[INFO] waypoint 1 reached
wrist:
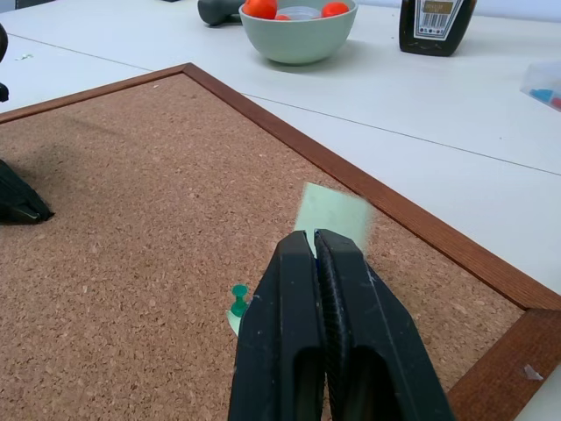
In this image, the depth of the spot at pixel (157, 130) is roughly 10.8 in.
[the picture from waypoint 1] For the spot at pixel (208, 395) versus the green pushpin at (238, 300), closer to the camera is the spot at pixel (208, 395).
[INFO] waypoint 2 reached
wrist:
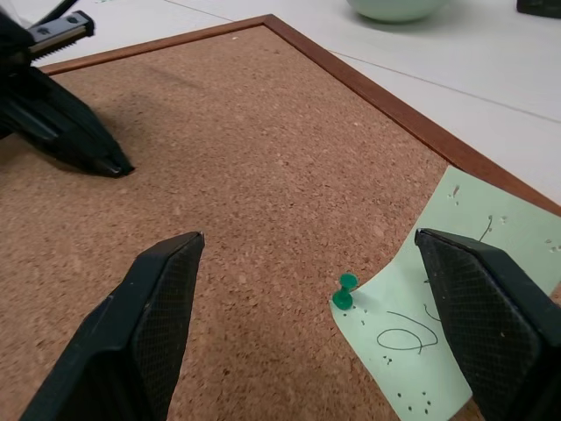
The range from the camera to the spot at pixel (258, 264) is 5.8 in.
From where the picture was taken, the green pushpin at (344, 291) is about 5.1 in away.
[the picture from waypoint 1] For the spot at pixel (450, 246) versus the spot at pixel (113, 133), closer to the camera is the spot at pixel (450, 246).
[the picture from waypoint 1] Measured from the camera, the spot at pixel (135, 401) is 4.9 in away.
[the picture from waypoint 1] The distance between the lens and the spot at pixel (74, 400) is 4.9 in.
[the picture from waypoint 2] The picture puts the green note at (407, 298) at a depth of 5.2 in.
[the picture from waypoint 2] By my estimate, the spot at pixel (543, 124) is 8.7 in from the camera.
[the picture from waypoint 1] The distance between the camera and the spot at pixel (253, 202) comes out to 8.0 in.
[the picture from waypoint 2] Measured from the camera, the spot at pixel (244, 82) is 10.1 in away.
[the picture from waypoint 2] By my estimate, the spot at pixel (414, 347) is 4.7 in from the camera.
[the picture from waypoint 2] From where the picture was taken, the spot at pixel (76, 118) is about 7.1 in away.
